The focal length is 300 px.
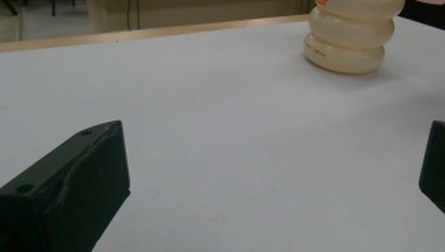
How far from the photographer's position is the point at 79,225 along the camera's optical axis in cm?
6.9

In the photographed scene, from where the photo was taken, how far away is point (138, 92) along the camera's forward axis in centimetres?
29.5

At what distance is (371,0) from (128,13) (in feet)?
4.582

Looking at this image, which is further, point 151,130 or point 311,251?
point 151,130

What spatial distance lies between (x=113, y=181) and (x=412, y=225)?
0.181 metres

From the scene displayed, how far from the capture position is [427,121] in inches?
11.01

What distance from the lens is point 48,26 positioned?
246.6 centimetres

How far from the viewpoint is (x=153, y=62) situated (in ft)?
1.167

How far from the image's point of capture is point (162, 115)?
0.264m

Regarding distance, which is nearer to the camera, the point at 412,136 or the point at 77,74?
the point at 412,136

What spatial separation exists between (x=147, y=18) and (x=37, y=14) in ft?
5.865

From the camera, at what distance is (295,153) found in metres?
0.230

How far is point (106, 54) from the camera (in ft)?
1.202

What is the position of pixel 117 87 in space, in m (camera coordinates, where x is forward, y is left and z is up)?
(0.303, 0.104, 0.039)

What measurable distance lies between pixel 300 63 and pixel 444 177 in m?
0.315

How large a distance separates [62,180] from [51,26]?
2866 millimetres

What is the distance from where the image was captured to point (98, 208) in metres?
0.077

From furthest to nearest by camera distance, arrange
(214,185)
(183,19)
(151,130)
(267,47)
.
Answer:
(183,19)
(267,47)
(151,130)
(214,185)

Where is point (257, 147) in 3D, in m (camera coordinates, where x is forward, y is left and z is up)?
(0.234, -0.028, -0.017)

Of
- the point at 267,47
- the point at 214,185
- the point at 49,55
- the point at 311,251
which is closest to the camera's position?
the point at 311,251

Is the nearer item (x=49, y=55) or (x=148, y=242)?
(x=148, y=242)

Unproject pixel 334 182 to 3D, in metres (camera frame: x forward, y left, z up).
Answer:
(0.204, -0.079, -0.040)

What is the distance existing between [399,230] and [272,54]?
0.926 feet
